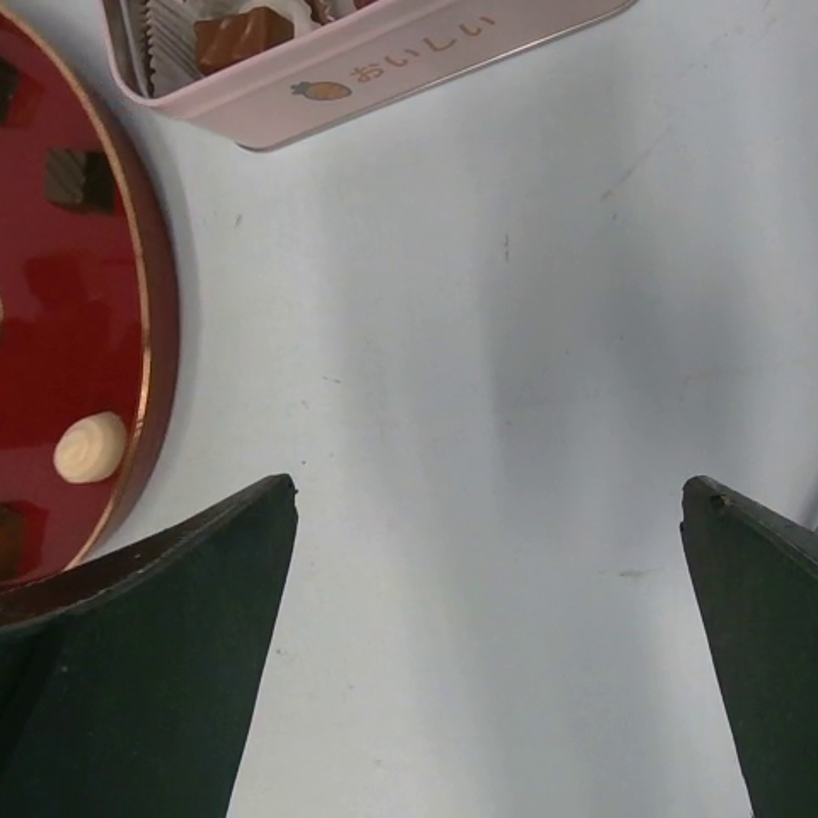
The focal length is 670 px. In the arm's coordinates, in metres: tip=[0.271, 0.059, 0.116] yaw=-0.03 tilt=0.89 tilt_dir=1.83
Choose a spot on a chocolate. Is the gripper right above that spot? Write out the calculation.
Chocolate: pixel (236, 38)
Where the gripper would land: (581, 446)
Offset right in the picture ≈ -0.121 m
Offset up in the picture ≈ 0.151 m
Picture right, in the arm's axes = (cos(yaw), sin(yaw)) = (cos(-0.03), sin(-0.03)) = (1.000, -0.030)
Picture up, in the arm's axes = (-sin(yaw), cos(yaw)) = (0.030, 1.000)
Move = offset right × picture right + offset up × picture up = -0.121 × (1.000, -0.030) + 0.151 × (0.030, 1.000) = (-0.116, 0.155) m
New position = tip + move = (0.271, 0.059) + (-0.116, 0.155) = (0.155, 0.214) m
Length of the move = √((-0.116)² + 0.155²) = 0.194 m
Lined up (within 0.02 m)? 0.194 ≥ 0.02, so no
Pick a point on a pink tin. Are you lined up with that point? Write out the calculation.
Pink tin: pixel (391, 50)
Where the gripper would land: (581, 446)
Offset right in the picture ≈ -0.054 m
Offset up in the picture ≈ 0.132 m
Picture right, in the arm's axes = (cos(yaw), sin(yaw)) = (cos(-0.03), sin(-0.03)) = (1.000, -0.030)
Picture up, in the arm's axes = (-sin(yaw), cos(yaw)) = (0.030, 1.000)
Move = offset right × picture right + offset up × picture up = -0.054 × (1.000, -0.030) + 0.132 × (0.030, 1.000) = (-0.050, 0.134) m
New position = tip + move = (0.271, 0.059) + (-0.050, 0.134) = (0.221, 0.193) m
Length of the move = √((-0.050)² + 0.134²) = 0.143 m
Lined up (within 0.02 m)? 0.143 ≥ 0.02, so no
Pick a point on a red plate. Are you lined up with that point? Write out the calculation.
Red plate: pixel (72, 290)
Where the gripper would land: (581, 446)
Offset right in the picture ≈ -0.237 m
Offset up in the picture ≈ 0.068 m
Picture right, in the arm's axes = (cos(yaw), sin(yaw)) = (cos(-0.03), sin(-0.03)) = (1.000, -0.030)
Picture up, in the arm's axes = (-sin(yaw), cos(yaw)) = (0.030, 1.000)
Move = offset right × picture right + offset up × picture up = -0.237 × (1.000, -0.030) + 0.068 × (0.030, 1.000) = (-0.235, 0.075) m
New position = tip + move = (0.271, 0.059) + (-0.235, 0.075) = (0.036, 0.134) m
Length of the move = √((-0.235)² + 0.075²) = 0.247 m
Lined up (within 0.02 m)? 0.247 ≥ 0.02, so no
